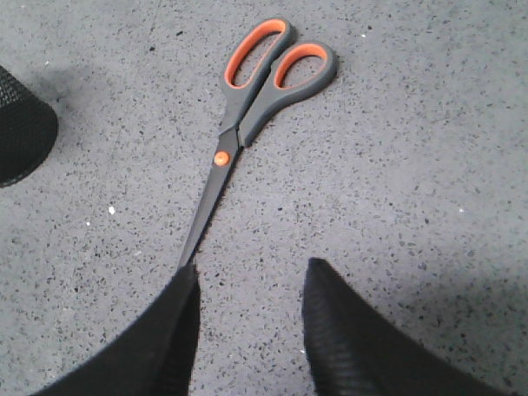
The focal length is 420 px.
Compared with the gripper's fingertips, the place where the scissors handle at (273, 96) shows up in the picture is higher.
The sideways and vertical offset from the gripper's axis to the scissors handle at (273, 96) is 16 millimetres to the right and 21 millimetres up.
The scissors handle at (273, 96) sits 198 millimetres from the gripper's fingertips.
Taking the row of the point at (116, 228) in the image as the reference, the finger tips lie below it.
